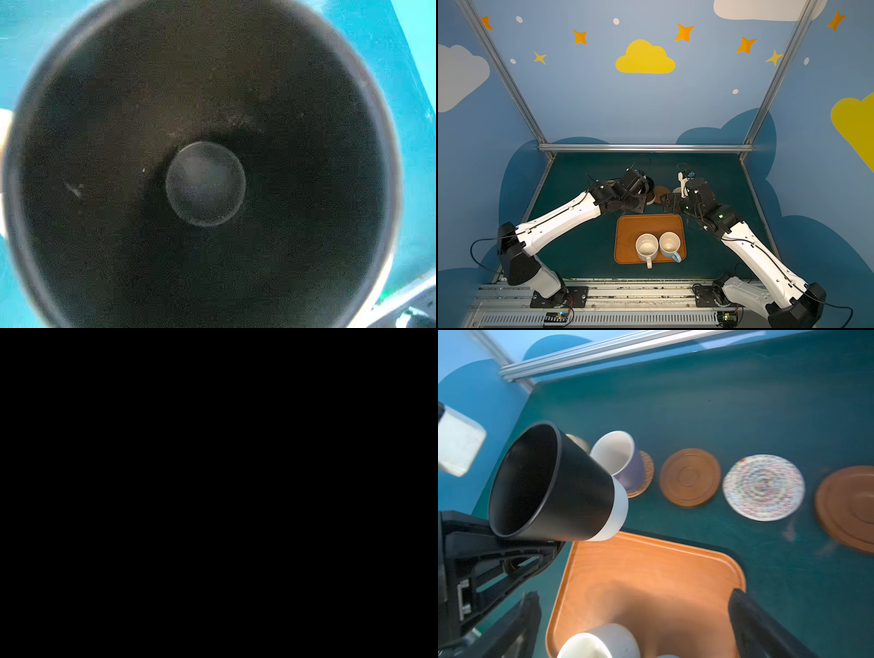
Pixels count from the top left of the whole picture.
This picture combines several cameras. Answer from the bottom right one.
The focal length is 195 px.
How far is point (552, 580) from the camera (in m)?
0.40
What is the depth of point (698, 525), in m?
0.33
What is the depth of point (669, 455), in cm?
40.5
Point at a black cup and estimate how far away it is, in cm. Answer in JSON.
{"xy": [555, 483], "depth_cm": 12.7}
